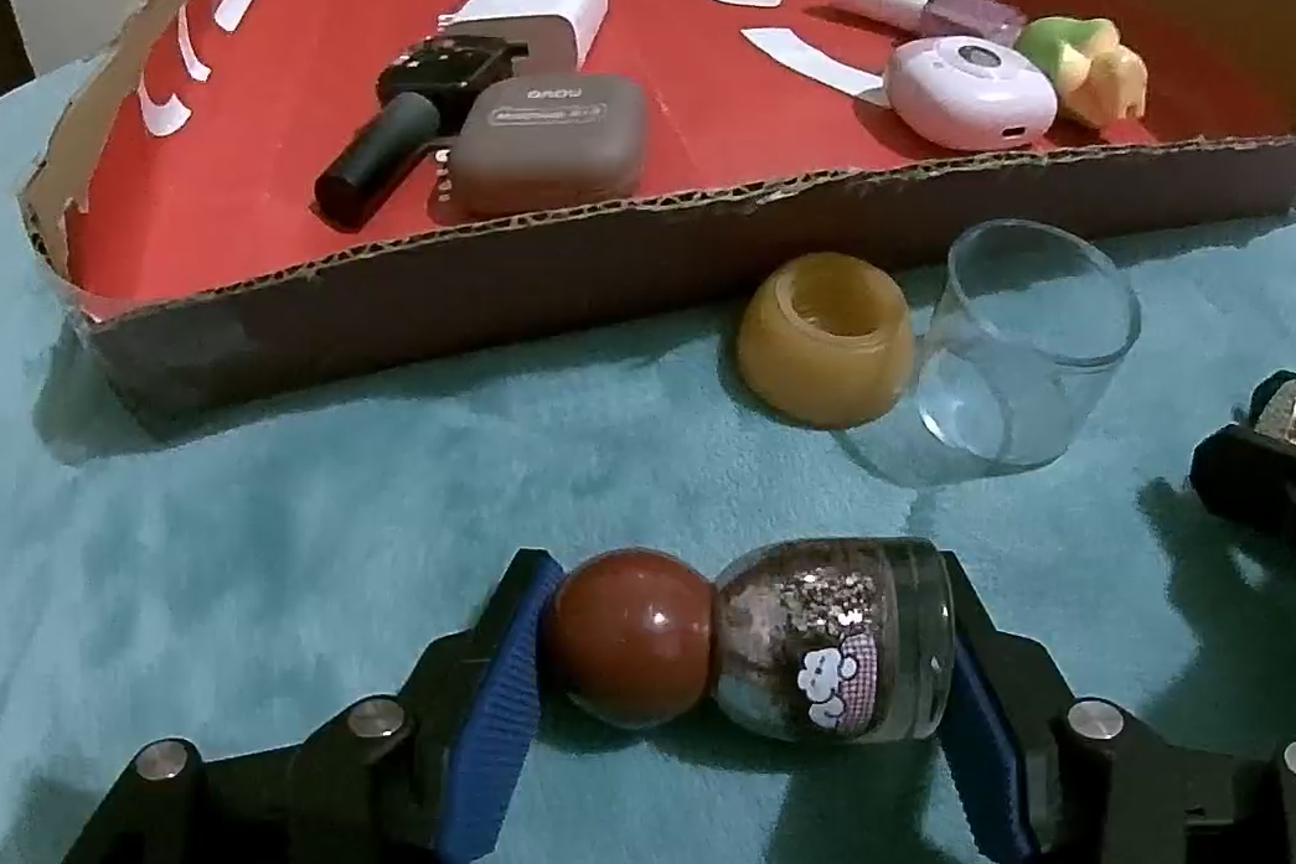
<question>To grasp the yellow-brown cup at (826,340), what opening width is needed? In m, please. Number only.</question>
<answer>0.035</answer>
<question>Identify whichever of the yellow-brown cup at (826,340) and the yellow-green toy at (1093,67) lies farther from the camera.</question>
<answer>yellow-green toy</answer>
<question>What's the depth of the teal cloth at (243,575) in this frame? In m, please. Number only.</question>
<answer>0.117</answer>
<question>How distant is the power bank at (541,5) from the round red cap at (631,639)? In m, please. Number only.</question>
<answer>0.197</answer>
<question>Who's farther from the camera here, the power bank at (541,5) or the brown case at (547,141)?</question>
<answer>power bank</answer>
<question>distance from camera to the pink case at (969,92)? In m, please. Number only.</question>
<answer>0.197</answer>
